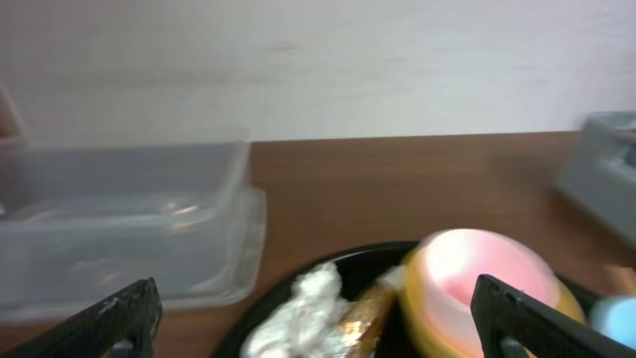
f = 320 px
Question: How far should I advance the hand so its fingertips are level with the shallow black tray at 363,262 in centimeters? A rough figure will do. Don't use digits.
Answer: Eighteen centimetres.

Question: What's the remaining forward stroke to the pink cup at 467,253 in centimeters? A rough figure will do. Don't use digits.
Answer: Eleven centimetres.

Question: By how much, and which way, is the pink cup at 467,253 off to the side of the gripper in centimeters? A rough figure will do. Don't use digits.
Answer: Right by ten centimetres.

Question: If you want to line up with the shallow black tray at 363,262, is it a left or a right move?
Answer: Right.

